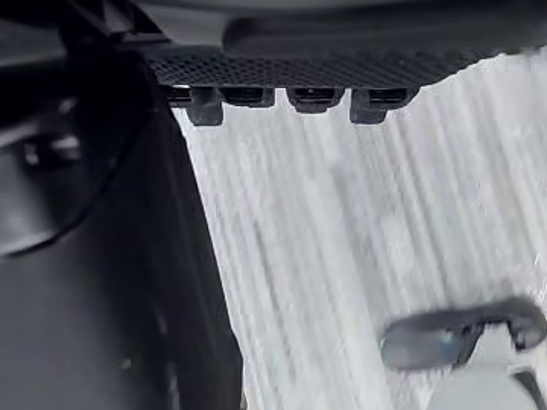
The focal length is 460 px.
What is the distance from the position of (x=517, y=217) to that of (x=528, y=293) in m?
0.095

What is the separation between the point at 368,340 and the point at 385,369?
42 millimetres

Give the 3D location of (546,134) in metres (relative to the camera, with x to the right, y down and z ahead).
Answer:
(0.334, -0.086, 0.584)

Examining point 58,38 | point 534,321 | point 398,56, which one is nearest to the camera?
point 58,38

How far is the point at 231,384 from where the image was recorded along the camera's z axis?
0.071 metres

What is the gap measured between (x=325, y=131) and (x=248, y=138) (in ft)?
0.360

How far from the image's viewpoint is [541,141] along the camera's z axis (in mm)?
586

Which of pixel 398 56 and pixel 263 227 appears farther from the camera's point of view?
pixel 263 227

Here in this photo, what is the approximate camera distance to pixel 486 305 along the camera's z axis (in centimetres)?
60.1

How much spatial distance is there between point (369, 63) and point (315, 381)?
63.3 centimetres

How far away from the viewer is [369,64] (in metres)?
0.073

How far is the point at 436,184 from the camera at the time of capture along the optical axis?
0.609m

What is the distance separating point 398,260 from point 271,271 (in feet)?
0.569

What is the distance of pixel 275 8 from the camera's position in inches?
2.08

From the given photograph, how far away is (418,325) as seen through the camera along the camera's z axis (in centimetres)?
60.4

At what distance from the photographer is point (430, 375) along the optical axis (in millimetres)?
614

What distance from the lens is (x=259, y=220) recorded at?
0.655 meters

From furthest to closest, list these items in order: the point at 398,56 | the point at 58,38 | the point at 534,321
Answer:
the point at 534,321, the point at 398,56, the point at 58,38

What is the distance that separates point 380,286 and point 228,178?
25.7cm

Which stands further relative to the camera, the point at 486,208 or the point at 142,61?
the point at 486,208

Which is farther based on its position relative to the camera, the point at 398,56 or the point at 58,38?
the point at 398,56

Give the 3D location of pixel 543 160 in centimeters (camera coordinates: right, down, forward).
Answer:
(33.1, -5.5, 58.6)

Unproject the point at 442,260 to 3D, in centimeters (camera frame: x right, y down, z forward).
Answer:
(21.8, 7.3, 60.9)
